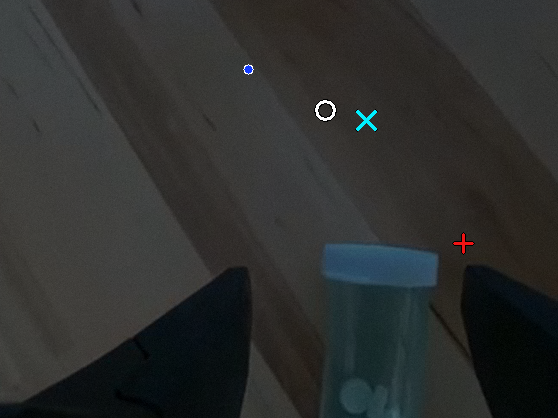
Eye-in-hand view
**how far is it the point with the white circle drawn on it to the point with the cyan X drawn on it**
That's roughly 1.2 cm.

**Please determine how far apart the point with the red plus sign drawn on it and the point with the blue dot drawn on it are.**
About 7.7 cm apart.

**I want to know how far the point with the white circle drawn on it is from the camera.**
Around 15.2 cm.

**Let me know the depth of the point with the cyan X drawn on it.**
Looks like 14.9 cm.

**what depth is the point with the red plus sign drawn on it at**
Depth: 14.0 cm.

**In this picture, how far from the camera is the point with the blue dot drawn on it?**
16.0 cm from the camera.

